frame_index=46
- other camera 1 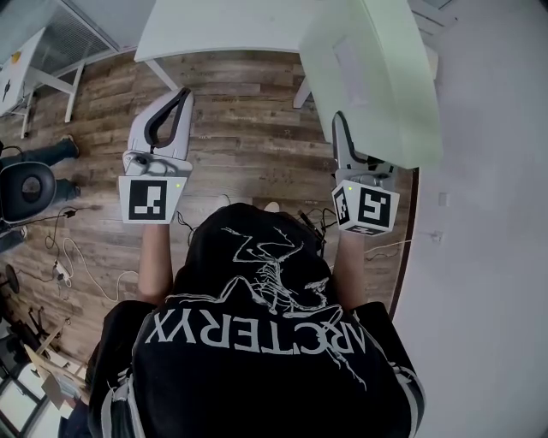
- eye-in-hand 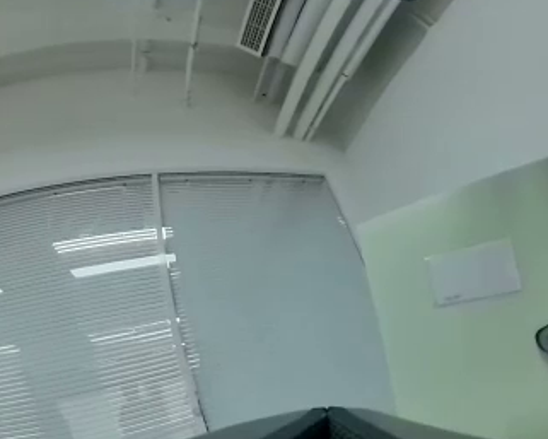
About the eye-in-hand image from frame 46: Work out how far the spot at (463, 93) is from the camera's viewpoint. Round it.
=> 1.2 meters or so.
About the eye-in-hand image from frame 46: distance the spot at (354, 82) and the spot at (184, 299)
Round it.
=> The distance is about 2.1 meters.
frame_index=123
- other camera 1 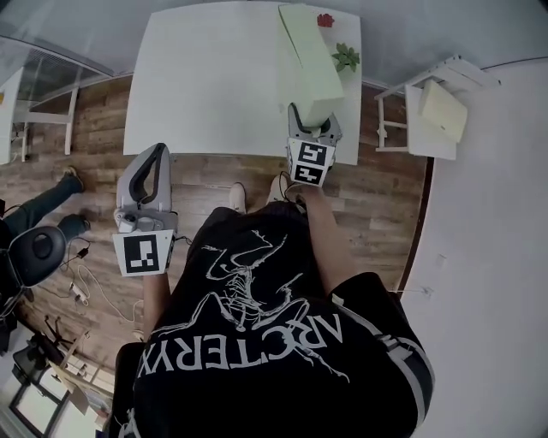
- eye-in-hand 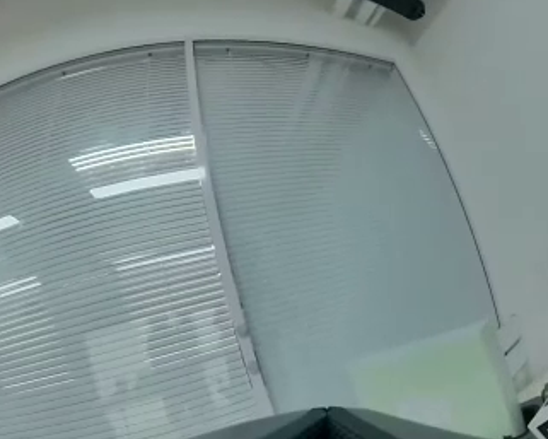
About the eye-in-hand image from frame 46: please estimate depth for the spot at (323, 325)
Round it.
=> It's 1.2 meters away.
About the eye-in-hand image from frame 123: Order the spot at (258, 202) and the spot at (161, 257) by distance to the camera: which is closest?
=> The nearer one is the spot at (161, 257).
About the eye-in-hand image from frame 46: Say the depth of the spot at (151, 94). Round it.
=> 1.8 meters or so.
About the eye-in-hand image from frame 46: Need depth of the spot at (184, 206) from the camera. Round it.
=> It's roughly 1.4 meters from the lens.
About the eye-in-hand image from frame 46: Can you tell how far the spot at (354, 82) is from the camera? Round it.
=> That's 2.1 meters.
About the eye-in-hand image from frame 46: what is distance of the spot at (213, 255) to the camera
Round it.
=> The depth is 1.2 meters.
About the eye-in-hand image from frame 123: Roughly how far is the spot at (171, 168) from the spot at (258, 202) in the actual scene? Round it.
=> approx 0.3 meters
